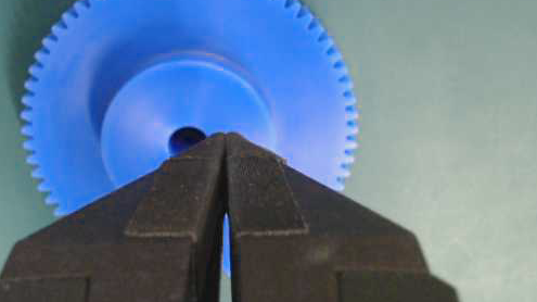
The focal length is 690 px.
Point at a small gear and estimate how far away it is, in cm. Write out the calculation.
Pixel: (188, 68)
Edge pixels: (23, 97), (344, 65)
Apparent span = sqrt((344 - 23)**2 + (97 - 65)**2) = 323 px
True span ~ 9.9 cm
Distance = focal length * true span / apparent span = 690 * 9.9 / 323 = 21.1 cm
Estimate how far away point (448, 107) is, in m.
0.23
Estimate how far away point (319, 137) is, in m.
0.22
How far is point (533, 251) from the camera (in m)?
0.25
